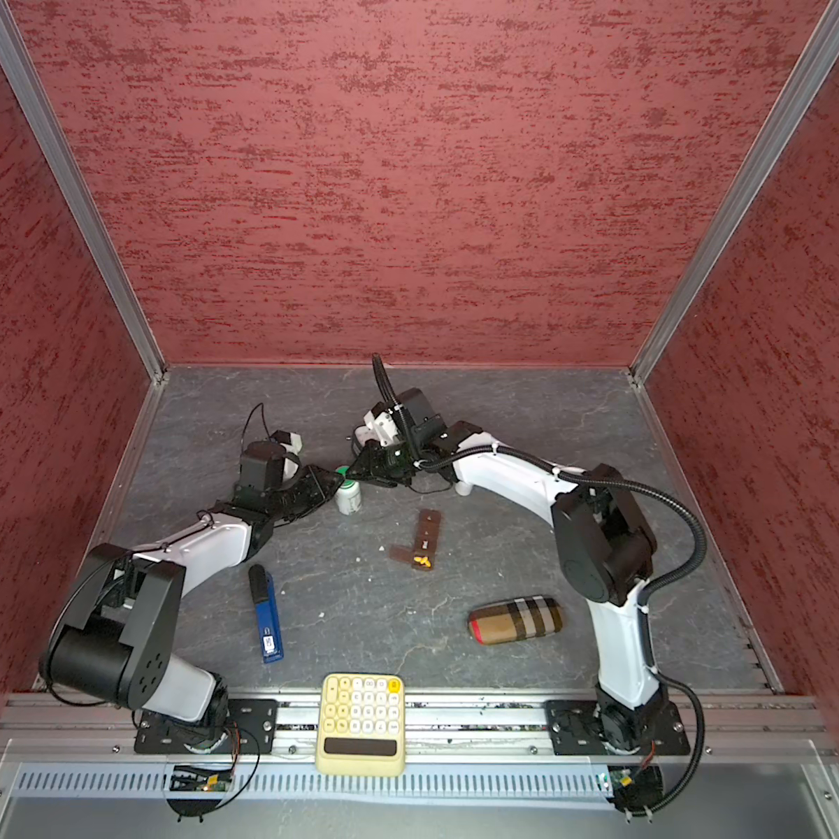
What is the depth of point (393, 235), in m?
0.988
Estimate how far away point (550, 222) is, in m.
0.966
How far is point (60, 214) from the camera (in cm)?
90.8
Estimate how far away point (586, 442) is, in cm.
111.1
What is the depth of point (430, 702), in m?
0.795
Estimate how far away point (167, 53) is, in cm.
76.0
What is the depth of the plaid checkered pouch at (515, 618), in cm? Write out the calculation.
Actual span ≈ 16.3 cm
Edges: (468, 628), (562, 609)
Apparent span = √((562 − 468)² + (628 − 609)²) = 96 px
Focal length ≈ 510 px
Depth = focal length × actual span ÷ apparent span = 510 × 16.3 ÷ 96 = 86.6 cm
